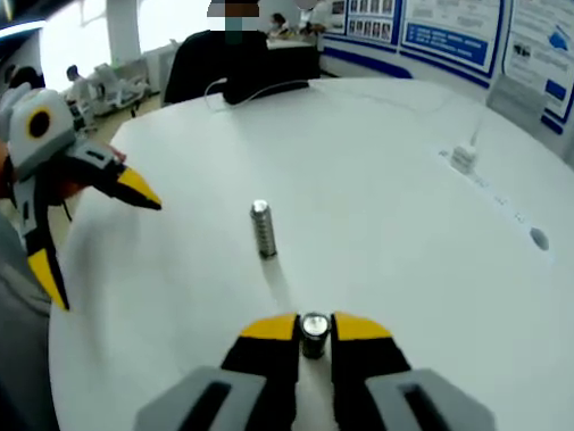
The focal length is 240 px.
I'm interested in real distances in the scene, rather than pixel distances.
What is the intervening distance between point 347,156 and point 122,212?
31.3cm

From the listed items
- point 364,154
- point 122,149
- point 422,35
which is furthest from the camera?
point 422,35

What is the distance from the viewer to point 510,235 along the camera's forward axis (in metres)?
0.19

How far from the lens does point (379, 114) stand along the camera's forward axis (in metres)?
0.43

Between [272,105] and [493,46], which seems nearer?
[272,105]

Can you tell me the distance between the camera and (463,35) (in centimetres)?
118.4

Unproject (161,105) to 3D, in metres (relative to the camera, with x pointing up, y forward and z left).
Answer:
(0.544, 1.009, 0.659)

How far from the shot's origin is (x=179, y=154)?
34.6 centimetres

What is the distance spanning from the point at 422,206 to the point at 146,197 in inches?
10.85

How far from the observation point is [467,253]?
0.19m

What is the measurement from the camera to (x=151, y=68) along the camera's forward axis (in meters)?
3.18

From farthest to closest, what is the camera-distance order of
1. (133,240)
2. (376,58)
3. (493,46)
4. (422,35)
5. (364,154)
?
(376,58), (422,35), (493,46), (364,154), (133,240)

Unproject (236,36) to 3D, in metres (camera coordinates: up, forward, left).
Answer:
(0.691, 0.733, 0.222)

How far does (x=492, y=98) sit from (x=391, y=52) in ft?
5.01

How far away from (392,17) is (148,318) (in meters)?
3.12

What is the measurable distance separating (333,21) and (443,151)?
391.6cm

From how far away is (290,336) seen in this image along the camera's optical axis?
0.09m

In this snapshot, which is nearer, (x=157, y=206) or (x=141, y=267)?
(x=157, y=206)

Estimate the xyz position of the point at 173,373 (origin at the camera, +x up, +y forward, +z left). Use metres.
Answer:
(-0.115, 0.132, 0.087)

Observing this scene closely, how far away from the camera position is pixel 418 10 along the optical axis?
144.9 centimetres

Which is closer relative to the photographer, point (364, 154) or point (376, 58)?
point (364, 154)

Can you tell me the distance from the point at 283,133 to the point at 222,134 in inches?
4.22

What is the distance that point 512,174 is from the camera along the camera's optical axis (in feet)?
0.93
